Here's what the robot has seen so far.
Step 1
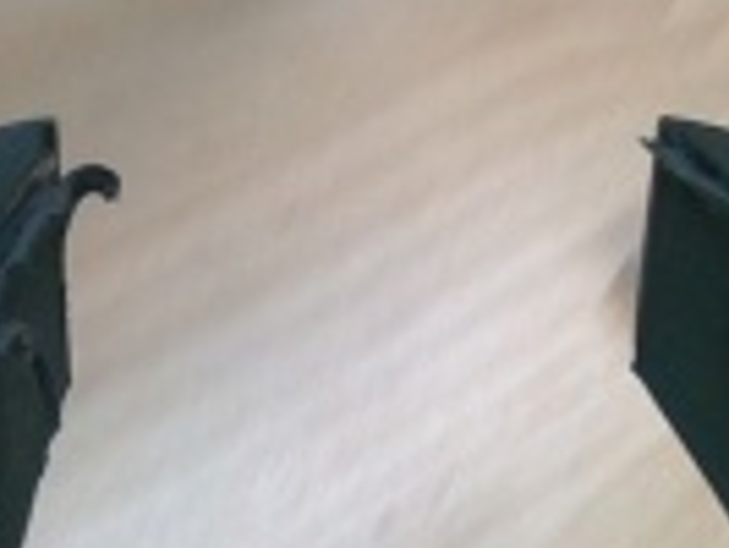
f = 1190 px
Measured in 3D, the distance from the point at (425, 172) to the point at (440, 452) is 0.06 m.
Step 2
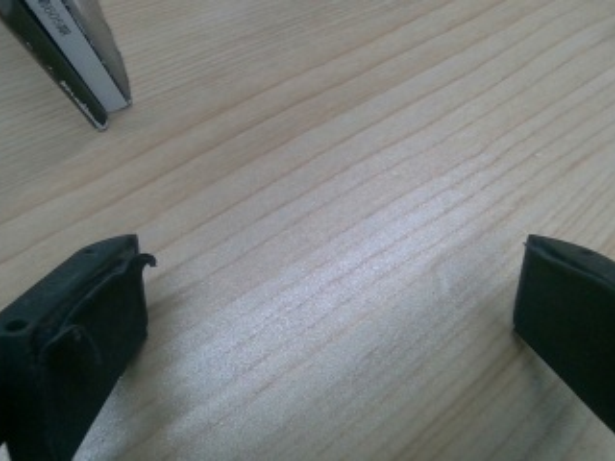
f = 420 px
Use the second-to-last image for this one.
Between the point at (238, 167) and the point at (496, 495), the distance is 0.08 m.
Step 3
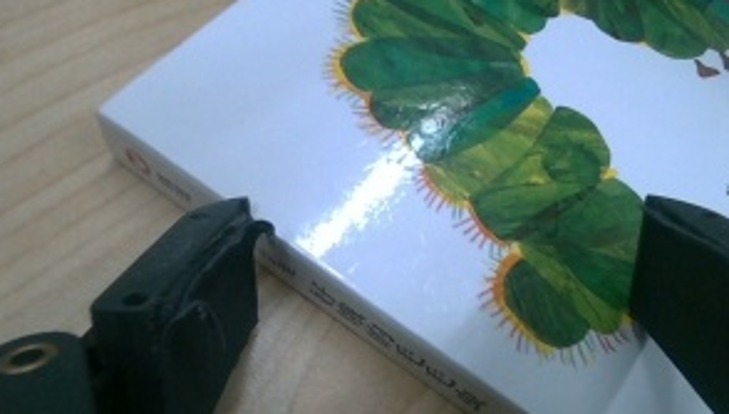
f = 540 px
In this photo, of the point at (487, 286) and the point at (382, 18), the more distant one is the point at (382, 18).
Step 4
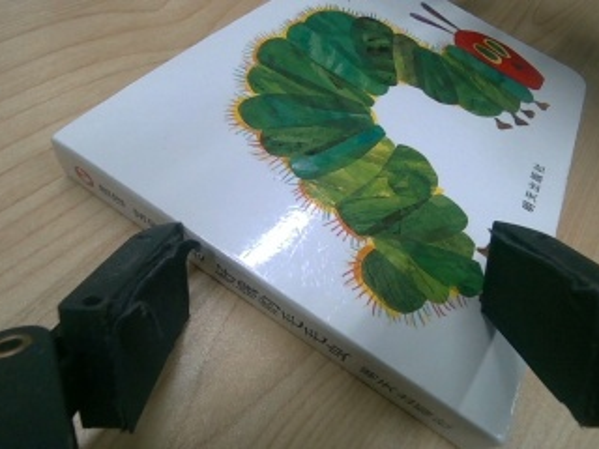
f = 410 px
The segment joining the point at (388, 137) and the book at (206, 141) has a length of 0.05 m.
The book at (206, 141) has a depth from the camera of 0.10 m.
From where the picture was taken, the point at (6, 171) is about 0.11 m away.
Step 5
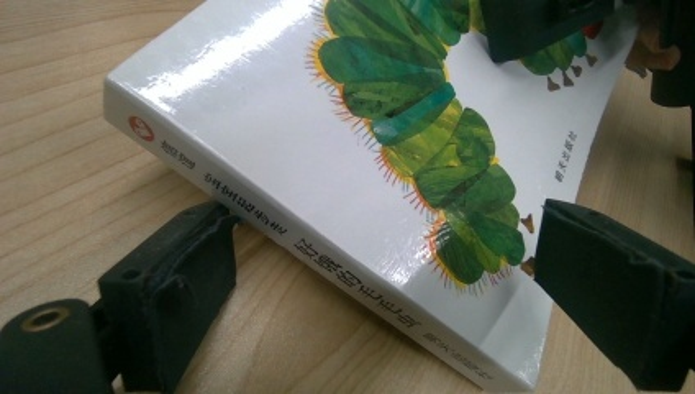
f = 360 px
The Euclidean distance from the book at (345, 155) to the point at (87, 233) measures 0.07 m.
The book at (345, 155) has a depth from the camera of 0.09 m.
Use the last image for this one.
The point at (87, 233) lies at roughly 0.09 m from the camera.
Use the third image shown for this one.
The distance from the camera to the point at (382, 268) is 0.09 m.
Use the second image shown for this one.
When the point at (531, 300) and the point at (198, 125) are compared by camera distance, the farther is the point at (198, 125).
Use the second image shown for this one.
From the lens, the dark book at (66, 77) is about 0.11 m away.
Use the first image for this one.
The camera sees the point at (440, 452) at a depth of 0.21 m.
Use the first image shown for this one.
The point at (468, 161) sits 0.24 m from the camera.
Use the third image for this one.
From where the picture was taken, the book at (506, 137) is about 0.11 m away.
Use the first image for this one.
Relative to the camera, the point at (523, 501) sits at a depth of 0.21 m.
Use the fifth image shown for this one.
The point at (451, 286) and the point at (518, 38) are 0.08 m apart.
